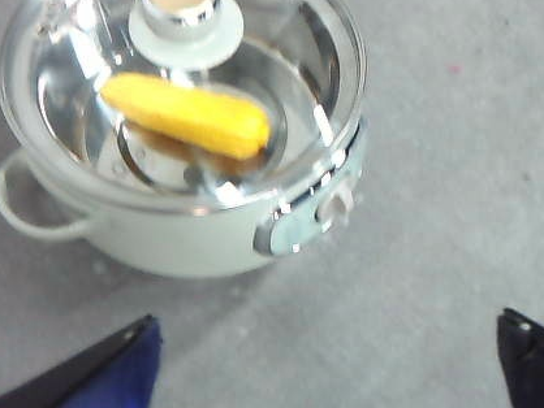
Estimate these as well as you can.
In the gripper's frame, where vertically is the lid at (221, 11) compared with the gripper's line of pointing? A rough figure will do. Use a full sentence. Answer: Looking through the wrist camera, the vertical separation between the gripper's forward line and the lid at (221, 11) is 6 centimeters up.
I need to center on the corn at (224, 124). Shift left or right? Use a full sentence. Answer: To line up with the corn at (224, 124), the gripper must shift left.
In gripper-forward terms, how far away is the lid at (221, 11) from the tips? A rough figure will do. Use a full sentence. Answer: For the fingertips to be even with the lid at (221, 11), the arm must advance 28 centimeters.
Along the line the hand is pointing, how far ahead of the fingertips does the corn at (224, 124) lie? A rough figure will do. Use a full sentence. Answer: Projected onto the approach axis, the distance from the fingertips to the corn at (224, 124) comes to 31 centimeters.
In this wrist-cam shot, is the lid at (221, 11) on the left or the right side of the fingers? Use a full sentence. Answer: To center on the lid at (221, 11), the arm must translate left.
